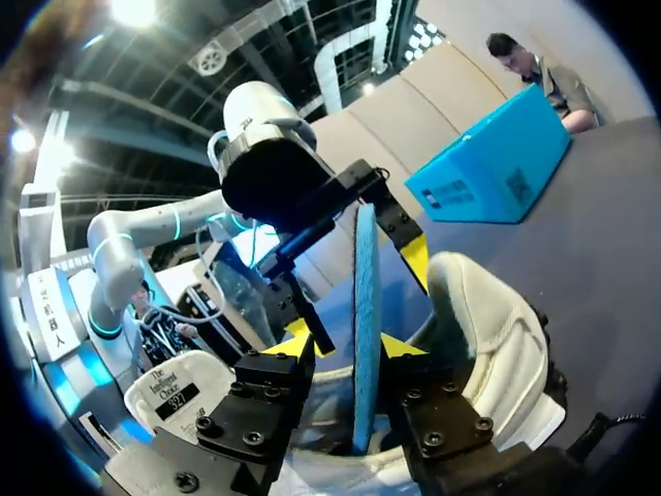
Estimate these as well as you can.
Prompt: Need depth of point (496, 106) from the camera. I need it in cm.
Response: 152.7 cm

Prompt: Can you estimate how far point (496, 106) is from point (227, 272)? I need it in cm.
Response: 364.1 cm

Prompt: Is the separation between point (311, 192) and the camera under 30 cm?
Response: yep

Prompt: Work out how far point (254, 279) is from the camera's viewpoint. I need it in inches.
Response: 94.1 in

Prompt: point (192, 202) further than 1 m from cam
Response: nope

